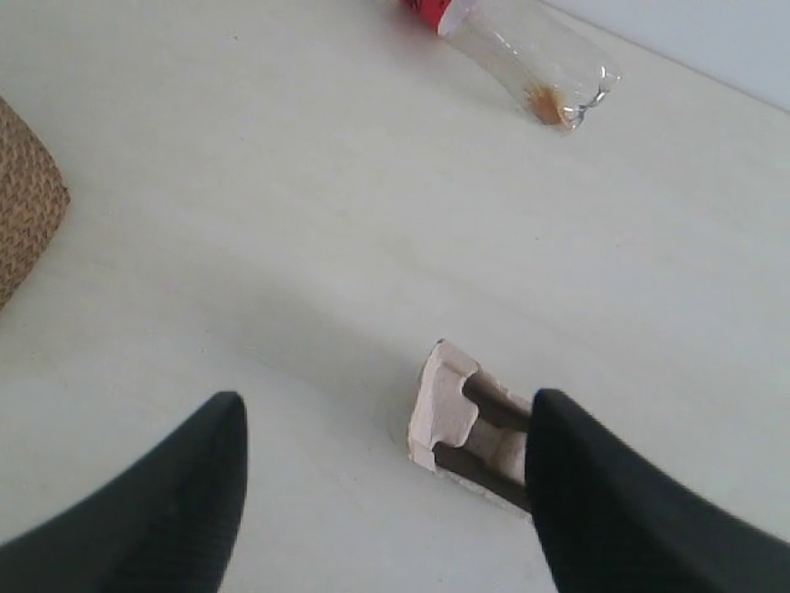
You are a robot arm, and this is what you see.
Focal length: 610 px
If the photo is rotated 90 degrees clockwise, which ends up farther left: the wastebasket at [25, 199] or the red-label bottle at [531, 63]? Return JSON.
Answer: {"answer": "the wastebasket"}
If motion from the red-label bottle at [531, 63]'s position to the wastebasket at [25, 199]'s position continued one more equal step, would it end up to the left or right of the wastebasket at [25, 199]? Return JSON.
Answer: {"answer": "left"}
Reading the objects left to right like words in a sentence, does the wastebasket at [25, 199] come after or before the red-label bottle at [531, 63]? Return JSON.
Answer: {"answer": "before"}
